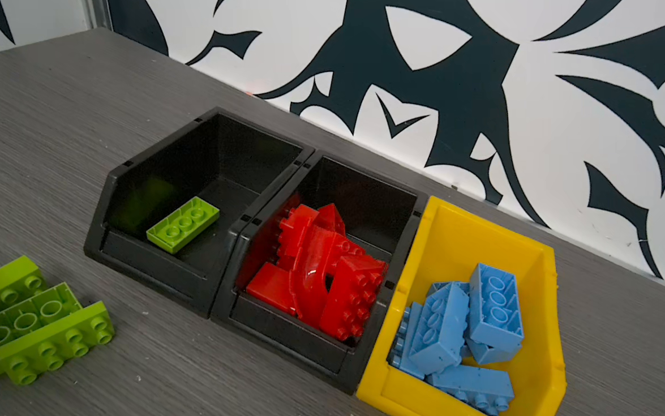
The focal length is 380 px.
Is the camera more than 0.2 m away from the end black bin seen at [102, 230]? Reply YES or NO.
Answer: YES
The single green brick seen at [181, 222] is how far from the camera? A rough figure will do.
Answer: It's roughly 0.37 m from the lens.
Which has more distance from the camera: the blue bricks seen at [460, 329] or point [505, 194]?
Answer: I think point [505, 194].
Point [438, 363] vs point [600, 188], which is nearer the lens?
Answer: That would be point [438, 363].
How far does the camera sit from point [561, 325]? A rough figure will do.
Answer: Looks like 0.38 m.
